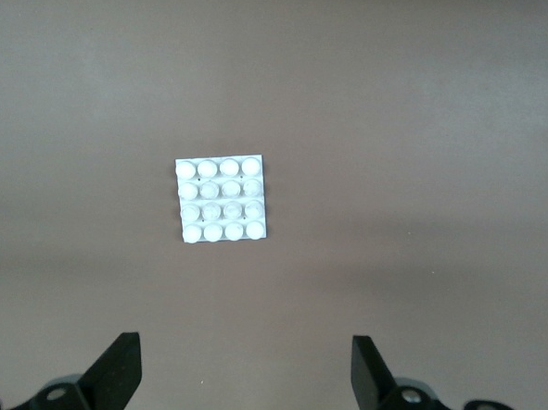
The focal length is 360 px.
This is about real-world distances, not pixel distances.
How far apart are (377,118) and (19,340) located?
2.222ft

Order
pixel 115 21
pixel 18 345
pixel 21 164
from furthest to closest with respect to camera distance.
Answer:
pixel 18 345
pixel 21 164
pixel 115 21

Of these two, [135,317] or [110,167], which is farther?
[135,317]

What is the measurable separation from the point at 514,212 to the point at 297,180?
13.75 inches

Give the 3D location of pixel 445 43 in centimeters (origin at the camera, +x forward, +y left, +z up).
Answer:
(51.5, -24.6, 23.1)

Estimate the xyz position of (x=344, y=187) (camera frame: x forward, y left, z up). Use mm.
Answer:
(550, -108, 27)

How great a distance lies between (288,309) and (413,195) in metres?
0.268

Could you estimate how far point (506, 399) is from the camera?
626mm

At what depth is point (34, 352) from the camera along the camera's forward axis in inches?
23.12

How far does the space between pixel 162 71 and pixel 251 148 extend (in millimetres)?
166

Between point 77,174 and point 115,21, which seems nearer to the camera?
point 115,21

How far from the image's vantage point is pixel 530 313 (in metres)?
0.597

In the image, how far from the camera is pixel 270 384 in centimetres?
61.0

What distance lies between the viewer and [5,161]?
1.738ft

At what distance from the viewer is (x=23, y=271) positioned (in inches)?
22.10

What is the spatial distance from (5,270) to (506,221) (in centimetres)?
80.1

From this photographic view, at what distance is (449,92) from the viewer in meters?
0.528

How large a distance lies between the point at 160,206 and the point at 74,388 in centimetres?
44.9

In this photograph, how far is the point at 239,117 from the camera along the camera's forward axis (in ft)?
1.731

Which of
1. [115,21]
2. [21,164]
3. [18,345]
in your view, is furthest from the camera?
[18,345]

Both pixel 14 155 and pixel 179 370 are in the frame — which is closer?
pixel 14 155

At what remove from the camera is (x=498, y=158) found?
1.798 ft

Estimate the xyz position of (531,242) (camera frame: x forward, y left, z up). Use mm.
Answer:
(574, -417, -60)
